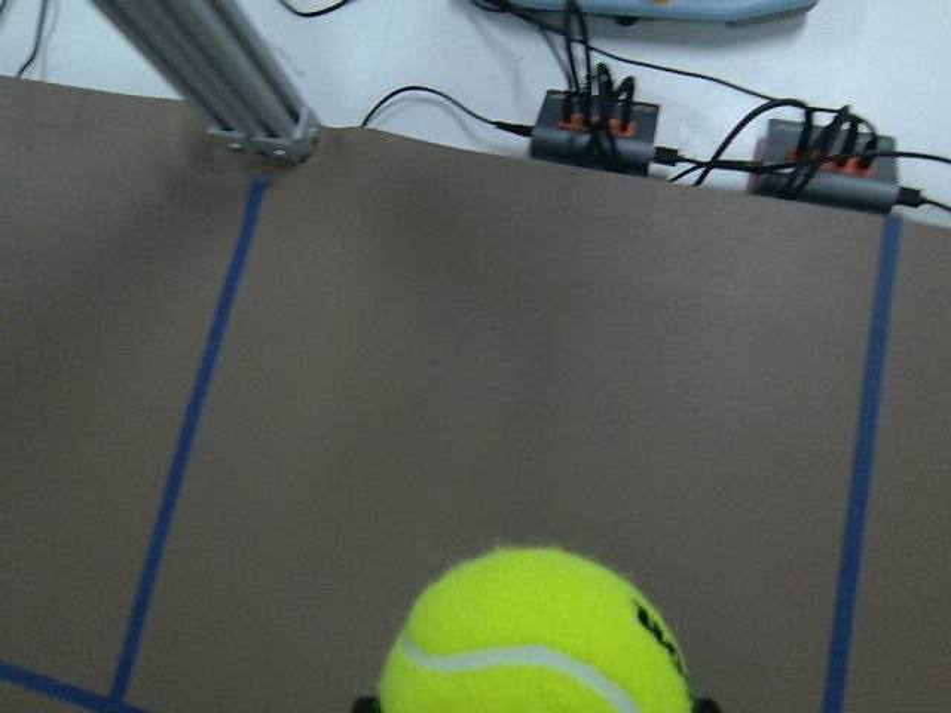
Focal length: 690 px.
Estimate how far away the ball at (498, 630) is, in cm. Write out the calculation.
Real size ≈ 5.6 cm
Opposite edges: (401, 630), (669, 630)
Size in pixels = 669 − 401 = 268 px
Depth = focal length × real size / size in pixels = 690 × 5.6 / 268 = 14.4 cm
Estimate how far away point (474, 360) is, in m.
0.418
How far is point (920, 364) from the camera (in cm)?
39.0
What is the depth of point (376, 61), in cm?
57.8
